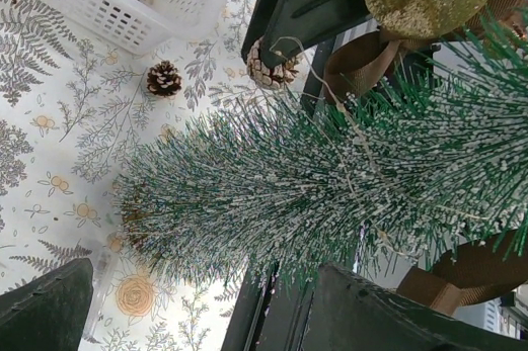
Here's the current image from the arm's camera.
**Question:** Could you work out how the white basket at (184, 10) must move to reach the pine cone at (164, 83), in terms of the camera's left/right, up/down and forward/back? I need it in centimeters.
**Answer:** left: 2.2, down: 7.4, forward: 0.9

**Question:** quick depth q: does the pine cone need to go farther from the cam or closer to the cam to get to the brown bow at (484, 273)?
**Answer:** closer

**Question:** answer left or right: which way must the brown bow move to be horizontally centred in the image?
**Answer:** left

**Question:** Is the width of the pine cone greater than 1.5 centimetres? Write 1 for yes and 0 for no.
**Answer:** 1

**Question:** How must the tree at (266, 184) translate in the camera frame (left/right, up/down, forward/back) to arrive where the brown bow at (484, 273) is? I need it in centimeters.
**Answer:** right: 7.6, down: 3.9, back: 5.4

